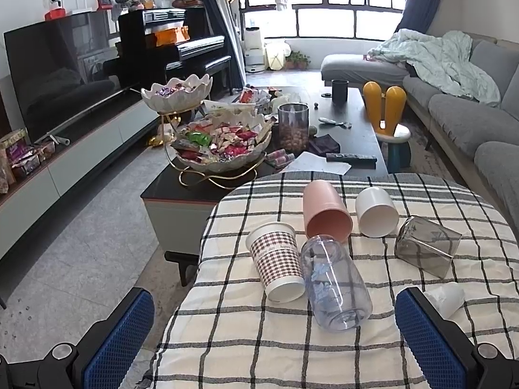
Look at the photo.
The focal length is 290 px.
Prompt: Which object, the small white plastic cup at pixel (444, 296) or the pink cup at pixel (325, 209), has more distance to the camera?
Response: The pink cup.

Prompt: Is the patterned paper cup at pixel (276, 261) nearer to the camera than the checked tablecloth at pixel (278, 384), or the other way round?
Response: The checked tablecloth.

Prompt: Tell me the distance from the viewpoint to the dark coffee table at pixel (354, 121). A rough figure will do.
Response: Approximately 1157 mm.

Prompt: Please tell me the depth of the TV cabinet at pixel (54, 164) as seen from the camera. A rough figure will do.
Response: Approximately 1180 mm.

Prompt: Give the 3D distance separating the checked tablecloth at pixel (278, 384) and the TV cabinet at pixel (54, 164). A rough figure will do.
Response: Approximately 1504 mm.

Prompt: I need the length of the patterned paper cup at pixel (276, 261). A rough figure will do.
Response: Approximately 110 mm.

